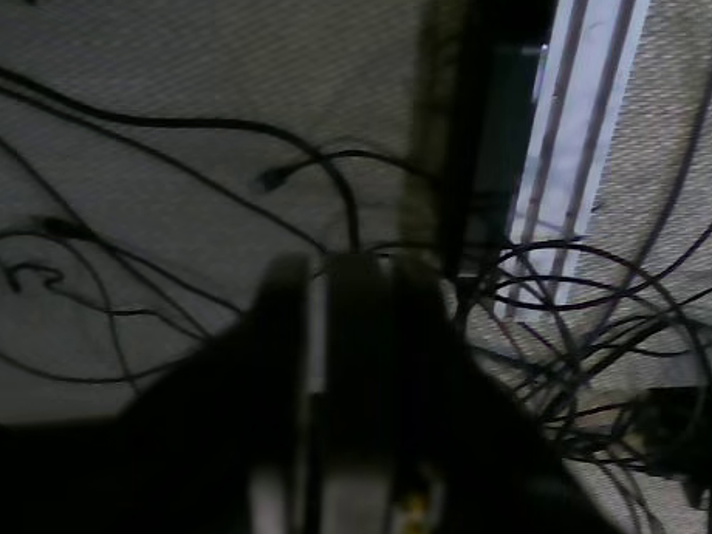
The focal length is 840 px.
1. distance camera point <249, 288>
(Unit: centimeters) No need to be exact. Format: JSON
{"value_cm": 77}
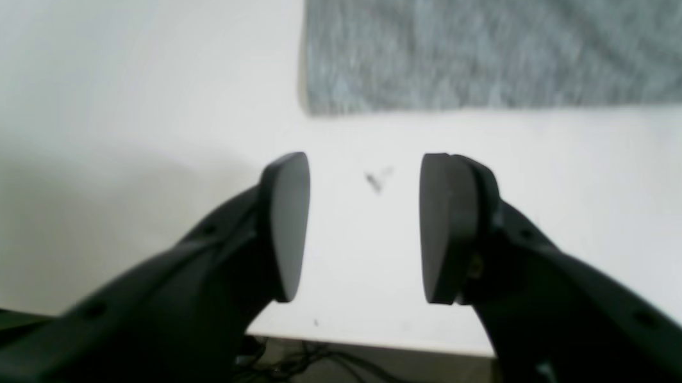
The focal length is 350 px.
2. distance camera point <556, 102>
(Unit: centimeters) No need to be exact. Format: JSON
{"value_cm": 19}
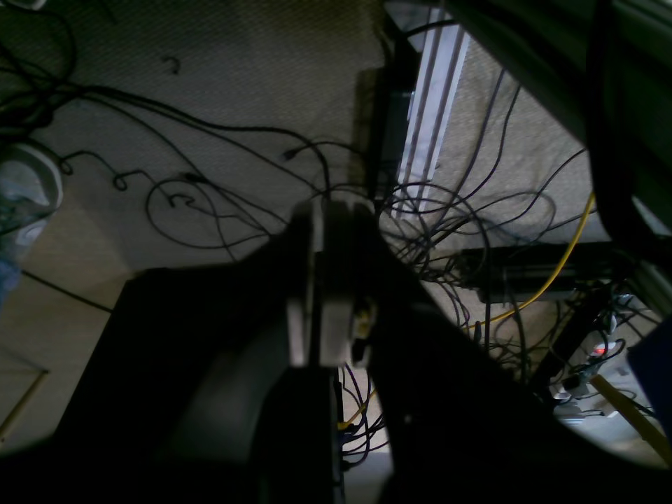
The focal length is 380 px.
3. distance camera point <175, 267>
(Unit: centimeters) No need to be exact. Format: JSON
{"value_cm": 88}
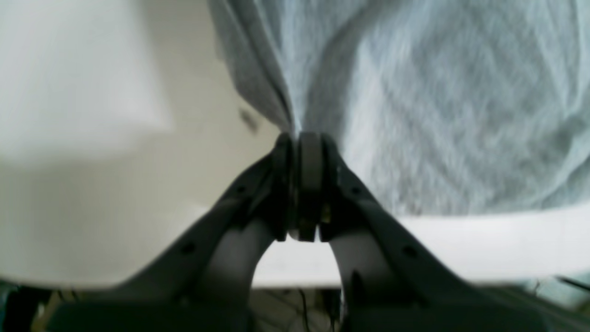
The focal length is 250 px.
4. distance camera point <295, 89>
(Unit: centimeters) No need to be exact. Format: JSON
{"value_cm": 14}
